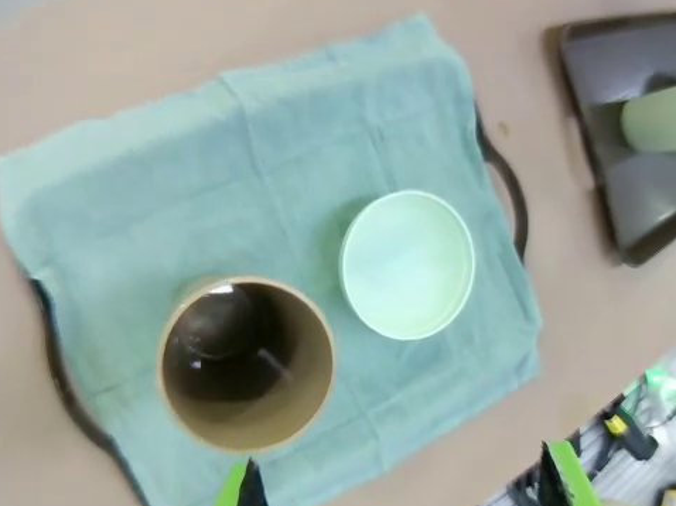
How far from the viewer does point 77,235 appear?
0.34 metres

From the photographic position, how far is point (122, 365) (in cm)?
35.8

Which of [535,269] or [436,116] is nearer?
[436,116]

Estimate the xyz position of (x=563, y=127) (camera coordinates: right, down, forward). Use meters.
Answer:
(0.240, -0.138, 0.506)

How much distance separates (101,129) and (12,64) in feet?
0.33

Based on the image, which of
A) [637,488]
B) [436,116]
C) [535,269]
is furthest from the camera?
[637,488]

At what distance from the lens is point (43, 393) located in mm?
341

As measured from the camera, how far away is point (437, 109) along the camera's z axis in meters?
0.43

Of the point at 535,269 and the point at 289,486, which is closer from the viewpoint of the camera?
the point at 289,486

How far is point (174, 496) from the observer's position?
14.30 inches

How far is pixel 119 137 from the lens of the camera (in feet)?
1.14

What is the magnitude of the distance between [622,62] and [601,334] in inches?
13.24

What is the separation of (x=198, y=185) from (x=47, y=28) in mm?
184

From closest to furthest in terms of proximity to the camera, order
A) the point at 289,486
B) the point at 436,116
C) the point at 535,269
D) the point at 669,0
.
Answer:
the point at 289,486 < the point at 436,116 < the point at 535,269 < the point at 669,0

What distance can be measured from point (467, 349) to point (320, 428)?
5.96 inches

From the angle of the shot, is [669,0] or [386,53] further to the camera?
[669,0]

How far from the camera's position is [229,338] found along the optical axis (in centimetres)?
37.8

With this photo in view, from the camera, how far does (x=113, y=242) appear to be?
13.97 inches

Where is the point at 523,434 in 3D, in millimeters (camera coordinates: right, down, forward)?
(199, 195, 503)

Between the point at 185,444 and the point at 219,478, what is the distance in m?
0.04

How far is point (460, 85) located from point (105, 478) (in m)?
0.45

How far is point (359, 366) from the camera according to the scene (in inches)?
16.64

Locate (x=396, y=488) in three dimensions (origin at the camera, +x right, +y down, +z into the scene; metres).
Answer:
(0.053, 0.224, 0.451)
